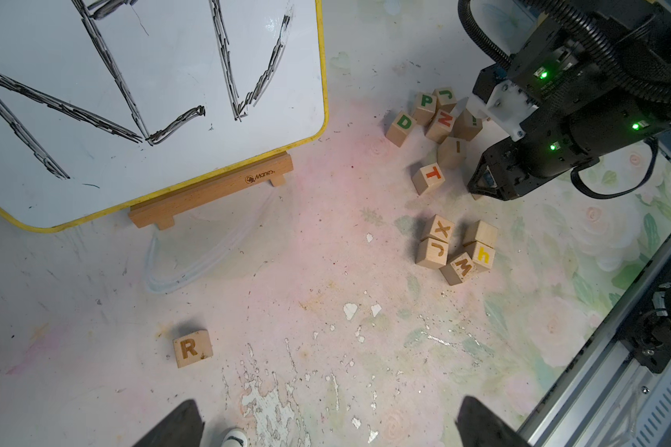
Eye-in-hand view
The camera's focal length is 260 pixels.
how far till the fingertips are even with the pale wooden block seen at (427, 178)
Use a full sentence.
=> Projected onto the approach axis, the distance from the fingertips to the pale wooden block seen at (427, 178) comes to 0.311 meters.
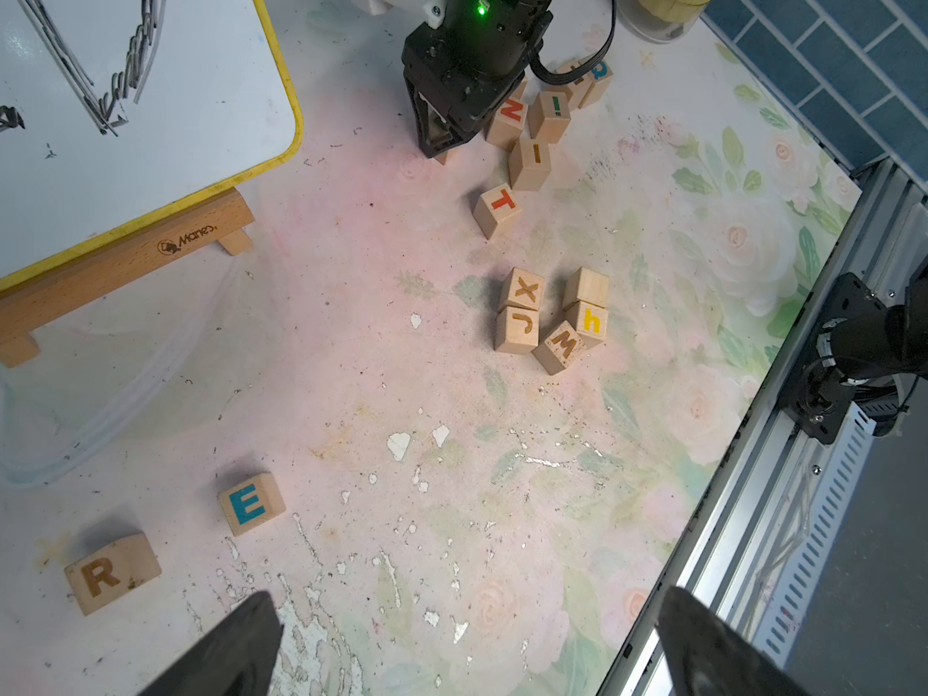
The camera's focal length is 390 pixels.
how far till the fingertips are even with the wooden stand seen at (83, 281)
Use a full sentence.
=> Projected onto the approach axis, the distance from the fingertips to the wooden stand seen at (83, 281) comes to 0.172 meters.
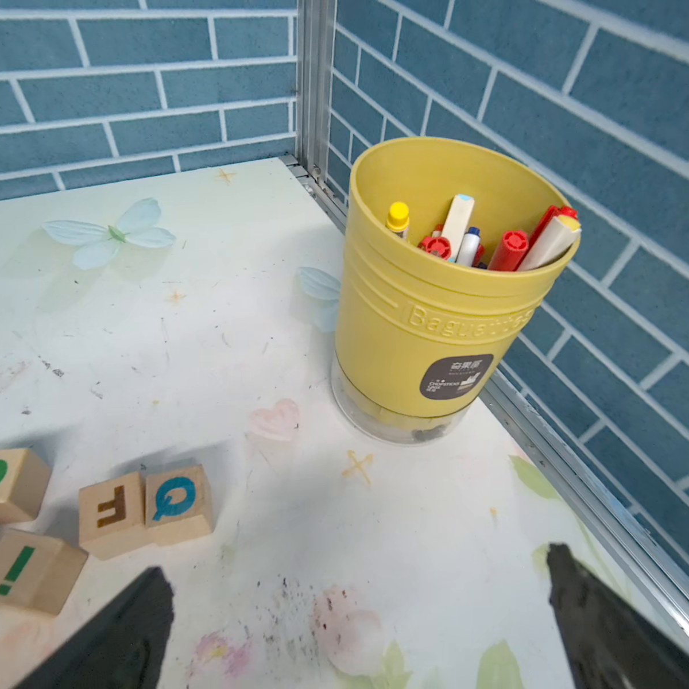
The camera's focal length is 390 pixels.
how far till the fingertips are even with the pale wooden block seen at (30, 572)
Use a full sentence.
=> Projected onto the approach axis, the distance from the fingertips to the pale wooden block seen at (30, 572) comes to 0.058 meters.
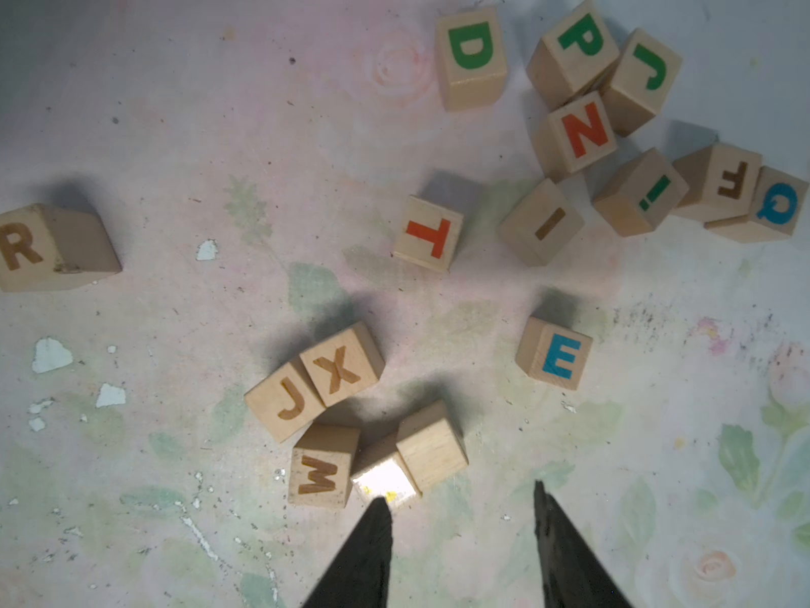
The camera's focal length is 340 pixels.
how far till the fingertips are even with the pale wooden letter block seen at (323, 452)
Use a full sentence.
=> Projected onto the approach axis, the distance from the fingertips to the pale wooden letter block seen at (323, 452) comes to 0.065 meters.
